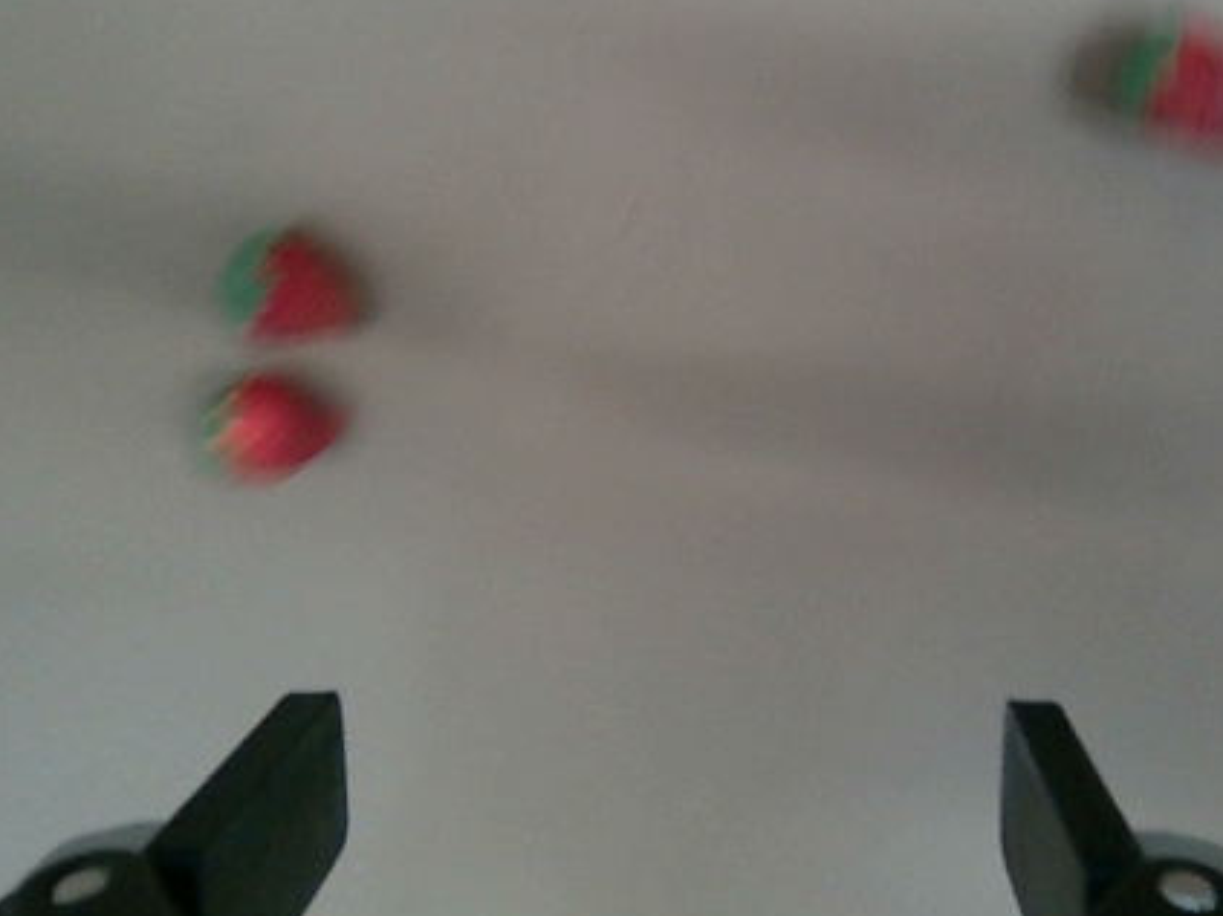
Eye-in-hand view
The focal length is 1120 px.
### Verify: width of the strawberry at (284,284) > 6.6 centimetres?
No

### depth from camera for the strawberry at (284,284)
30.7 centimetres, roughly.

